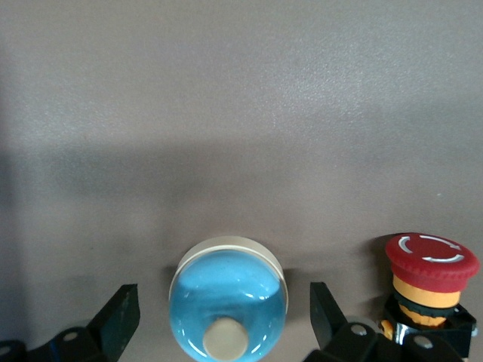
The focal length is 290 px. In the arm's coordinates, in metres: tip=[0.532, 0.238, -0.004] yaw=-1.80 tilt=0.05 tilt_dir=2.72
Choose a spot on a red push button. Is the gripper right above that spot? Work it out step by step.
Red push button: at (430, 275)
Spot straight below the gripper: (223, 288)
Error right in the image ≈ 0.094 m
Error up in the image ≈ 0.022 m
Image right, in the arm's axes = (cos(yaw), sin(yaw)) = (cos(-1.80), sin(-1.80)) = (-0.227, -0.974)
Image up, in the arm's axes = (-sin(yaw), cos(yaw)) = (0.974, -0.227)
Move = error right * image right + error up * image up = 0.094 * (-0.227, -0.974) + 0.022 * (0.974, -0.227) = (0.000, -0.097) m
New position = tip + move = (0.532, 0.238) + (0.000, -0.097) = (0.532, 0.141) m
Length of the move = sqrt(0.000^2 + (-0.097)^2) = 0.097 m
Lined up (within 0.02 m)? 0.097 >= 0.02, so no
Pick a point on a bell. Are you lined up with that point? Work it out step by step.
Bell: at (228, 305)
Spot straight below the gripper: (223, 288)
Error right in the image ≈ 0.004 m
Error up in the image ≈ 0.009 m (measured in the arm's xy plane; from this camera angle, the point appears below the landing spot)
Image right, in the arm's axes = (cos(yaw), sin(yaw)) = (cos(-1.80), sin(-1.80)) = (-0.227, -0.974)
Image up, in the arm's axes = (-sin(yaw), cos(yaw)) = (0.974, -0.227)
Move = error right * image right + error up * image up = 0.004 * (-0.227, -0.974) + 0.009 * (0.974, -0.227) = (0.008, -0.006) m
New position = tip + move = (0.532, 0.238) + (0.008, -0.006) = (0.540, 0.232) m
Length of the move = sqrt(0.008^2 + (-0.006)^2) = 0.010 m
Lined up (within 0.02 m)? 0.010 < 0.02, so yes
